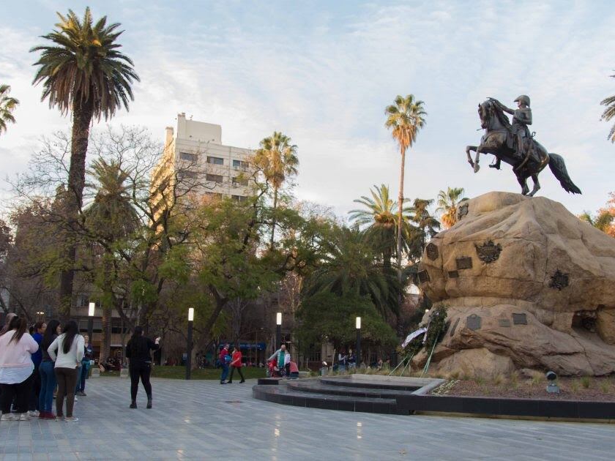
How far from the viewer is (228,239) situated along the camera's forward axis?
31847 mm

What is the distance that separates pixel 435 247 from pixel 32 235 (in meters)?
19.5

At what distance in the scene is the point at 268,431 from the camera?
32.7 ft

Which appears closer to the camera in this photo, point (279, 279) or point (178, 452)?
point (178, 452)

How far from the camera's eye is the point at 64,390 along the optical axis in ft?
35.2

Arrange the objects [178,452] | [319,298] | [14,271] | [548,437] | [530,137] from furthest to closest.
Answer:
[319,298] → [14,271] → [530,137] → [548,437] → [178,452]

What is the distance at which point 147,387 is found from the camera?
1286 cm

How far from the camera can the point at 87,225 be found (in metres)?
29.0

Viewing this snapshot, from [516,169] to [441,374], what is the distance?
7.70 meters

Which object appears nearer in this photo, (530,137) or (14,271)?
(530,137)

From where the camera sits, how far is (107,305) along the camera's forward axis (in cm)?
2987

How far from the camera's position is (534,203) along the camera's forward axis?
1915cm

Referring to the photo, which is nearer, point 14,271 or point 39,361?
point 39,361

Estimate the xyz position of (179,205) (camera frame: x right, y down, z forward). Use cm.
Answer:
(-641, -126, 3138)

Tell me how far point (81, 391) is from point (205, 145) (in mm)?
59959

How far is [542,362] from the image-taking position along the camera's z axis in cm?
1655

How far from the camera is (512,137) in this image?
19933 millimetres

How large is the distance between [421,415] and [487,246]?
21.5 feet

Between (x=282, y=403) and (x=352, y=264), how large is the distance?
74.6 feet

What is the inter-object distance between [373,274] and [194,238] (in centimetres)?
1605

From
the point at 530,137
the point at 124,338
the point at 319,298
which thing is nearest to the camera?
the point at 530,137

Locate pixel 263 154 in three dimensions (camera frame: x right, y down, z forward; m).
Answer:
(-3.42, -5.86, 48.53)

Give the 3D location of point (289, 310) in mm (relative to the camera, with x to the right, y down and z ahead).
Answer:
(-1510, 6777, 52998)
